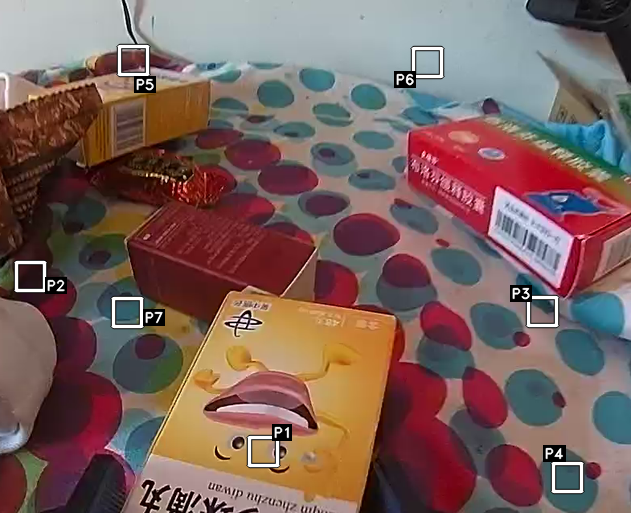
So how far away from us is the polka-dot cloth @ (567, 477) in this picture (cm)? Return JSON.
{"result_cm": 13.6}

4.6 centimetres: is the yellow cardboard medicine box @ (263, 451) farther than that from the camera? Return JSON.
{"result": true}

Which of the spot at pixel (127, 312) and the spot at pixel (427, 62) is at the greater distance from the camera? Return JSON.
{"result": "spot at pixel (427, 62)"}

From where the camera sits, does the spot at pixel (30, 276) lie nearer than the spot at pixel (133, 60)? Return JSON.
{"result": true}

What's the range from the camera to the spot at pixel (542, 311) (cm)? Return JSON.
{"result_cm": 19.3}

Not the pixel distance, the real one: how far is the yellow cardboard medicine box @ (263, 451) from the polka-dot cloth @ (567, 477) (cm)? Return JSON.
{"result_cm": 10.5}

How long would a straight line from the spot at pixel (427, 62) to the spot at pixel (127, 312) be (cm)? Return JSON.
{"result_cm": 28.2}

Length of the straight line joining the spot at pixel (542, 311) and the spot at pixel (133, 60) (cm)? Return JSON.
{"result_cm": 31.2}

